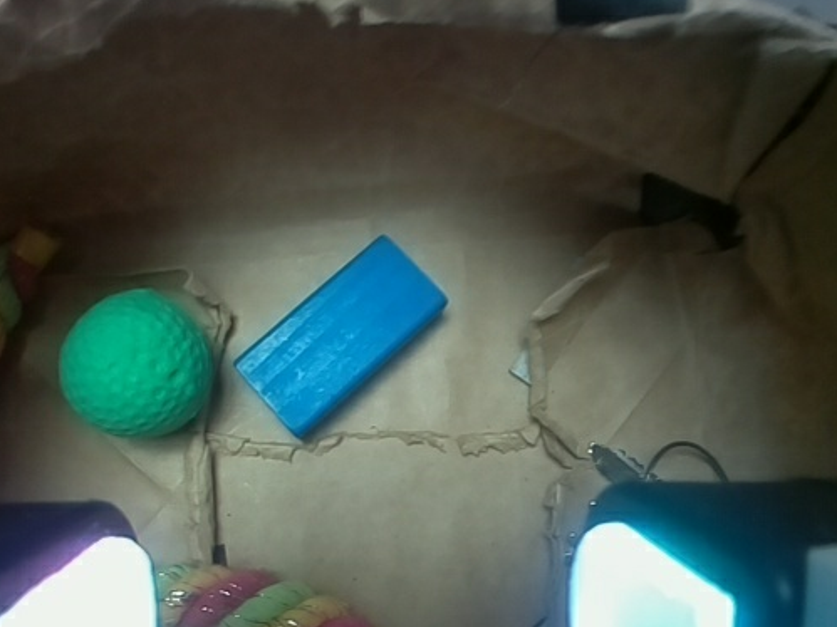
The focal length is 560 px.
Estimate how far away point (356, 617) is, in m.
0.153
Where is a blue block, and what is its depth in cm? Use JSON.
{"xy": [327, 346], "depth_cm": 16.6}
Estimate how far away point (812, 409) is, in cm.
15.1
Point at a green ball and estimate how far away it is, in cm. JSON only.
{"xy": [135, 361], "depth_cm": 14.0}
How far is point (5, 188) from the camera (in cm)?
15.2
